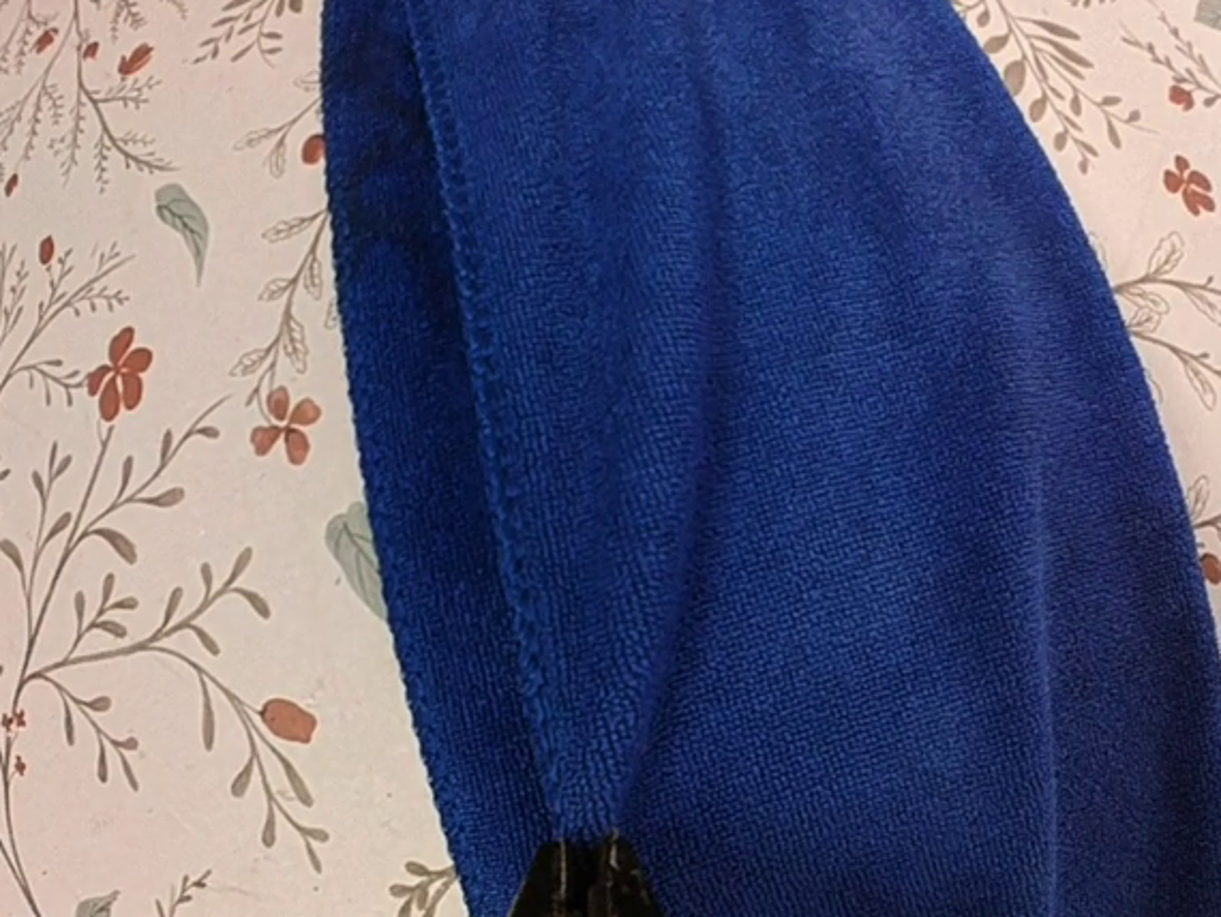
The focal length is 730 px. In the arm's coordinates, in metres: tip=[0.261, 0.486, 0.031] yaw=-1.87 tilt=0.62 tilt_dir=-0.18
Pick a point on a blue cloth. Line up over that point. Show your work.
Blue cloth: at (780, 521)
Where the gripper would land: (593, 832)
Offset right in the picture ≈ 0.032 m
Offset up in the picture ≈ 0.051 m
Picture right, in the arm's axes = (cos(yaw), sin(yaw)) = (cos(-1.87), sin(-1.87)) = (-0.295, -0.956)
Picture up, in the arm's axes = (-sin(yaw), cos(yaw)) = (0.956, -0.295)
Move = offset right × picture right + offset up × picture up = 0.032 × (-0.295, -0.956) + 0.051 × (0.956, -0.295) = (0.039, -0.046) m
Goal = tip + move = (0.261, 0.486) + (0.039, -0.046) = (0.300, 0.440) m
Length of the move = √(0.039² + (-0.046)²) = 0.060 m
Lined up before the move (within 0.02 m)? 0.060 ≥ 0.02, so no
